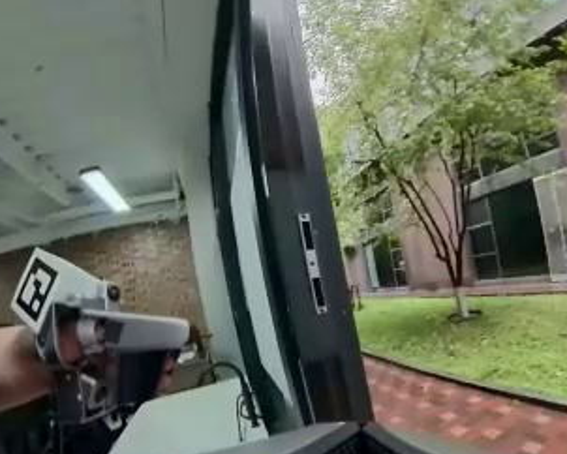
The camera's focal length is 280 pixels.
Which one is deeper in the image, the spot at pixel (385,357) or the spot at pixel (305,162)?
The spot at pixel (385,357)
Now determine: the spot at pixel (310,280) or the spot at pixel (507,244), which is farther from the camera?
The spot at pixel (507,244)
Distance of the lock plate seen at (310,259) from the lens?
46.1 cm
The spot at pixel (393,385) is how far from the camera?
228.6 cm
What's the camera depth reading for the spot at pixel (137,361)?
26.5 cm
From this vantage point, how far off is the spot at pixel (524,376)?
149.8 cm
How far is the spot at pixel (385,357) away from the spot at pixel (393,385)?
82.9 cm
